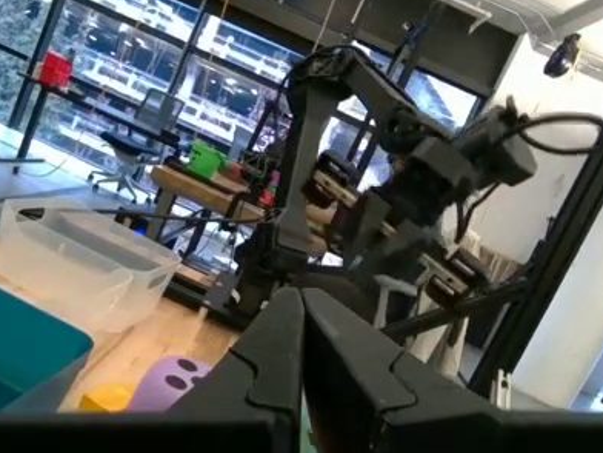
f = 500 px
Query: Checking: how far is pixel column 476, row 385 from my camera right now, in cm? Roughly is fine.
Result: 74 cm
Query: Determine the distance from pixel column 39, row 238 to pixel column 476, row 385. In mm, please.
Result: 624 mm
